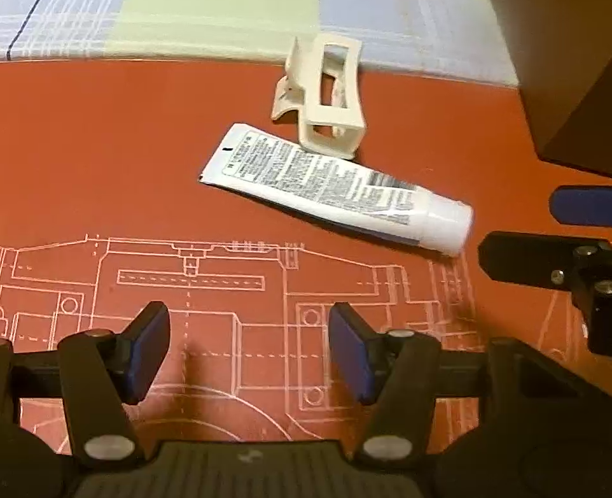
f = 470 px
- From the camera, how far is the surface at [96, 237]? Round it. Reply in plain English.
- Depth: 22 cm.
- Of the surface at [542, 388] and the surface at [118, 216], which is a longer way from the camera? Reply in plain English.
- The surface at [118, 216].
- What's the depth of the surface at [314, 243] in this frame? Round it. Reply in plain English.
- That's 24 cm.
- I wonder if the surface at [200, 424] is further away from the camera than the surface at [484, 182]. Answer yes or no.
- No.
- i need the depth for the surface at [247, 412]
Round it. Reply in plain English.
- I'd estimate 20 cm.
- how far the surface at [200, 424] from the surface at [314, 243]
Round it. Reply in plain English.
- approx 10 cm
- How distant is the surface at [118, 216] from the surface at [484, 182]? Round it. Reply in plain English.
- Looks like 21 cm.
